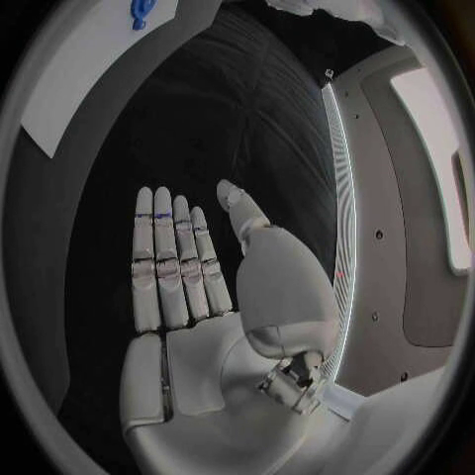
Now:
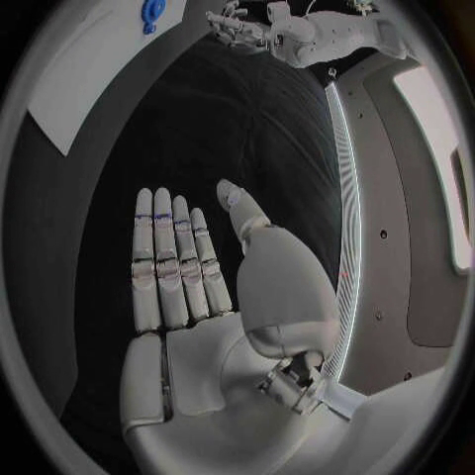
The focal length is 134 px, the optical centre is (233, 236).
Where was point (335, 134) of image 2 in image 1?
[331, 135]
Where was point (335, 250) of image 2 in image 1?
[331, 251]
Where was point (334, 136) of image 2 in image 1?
[331, 137]
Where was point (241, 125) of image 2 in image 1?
[237, 124]
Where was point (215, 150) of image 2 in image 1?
[209, 150]
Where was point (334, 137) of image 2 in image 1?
[331, 138]
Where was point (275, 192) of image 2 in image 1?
[270, 193]
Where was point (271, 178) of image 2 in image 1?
[267, 179]
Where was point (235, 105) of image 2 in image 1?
[230, 104]
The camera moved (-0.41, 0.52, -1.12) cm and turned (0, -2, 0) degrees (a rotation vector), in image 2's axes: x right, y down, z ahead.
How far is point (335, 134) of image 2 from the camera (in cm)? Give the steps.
Match in image 1: (331, 135)
Lens distortion: too large to triangulate
Depth ≈ 131.2 cm
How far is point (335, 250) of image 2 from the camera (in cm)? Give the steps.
Match in image 1: (331, 251)
Lens distortion: too large to triangulate
Depth ≈ 96.3 cm
